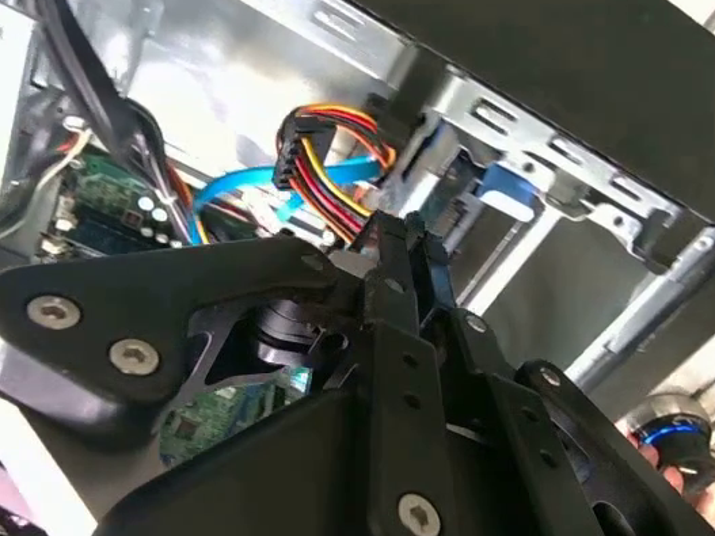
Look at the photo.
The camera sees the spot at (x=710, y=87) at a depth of 0.133 m.
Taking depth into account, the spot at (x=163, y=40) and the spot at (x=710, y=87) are 0.260 m apart.
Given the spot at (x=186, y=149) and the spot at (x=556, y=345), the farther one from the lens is the spot at (x=186, y=149).
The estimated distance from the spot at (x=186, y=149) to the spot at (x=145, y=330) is 0.269 m.
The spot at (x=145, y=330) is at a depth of 0.076 m.
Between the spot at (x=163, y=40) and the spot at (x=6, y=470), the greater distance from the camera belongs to the spot at (x=163, y=40).
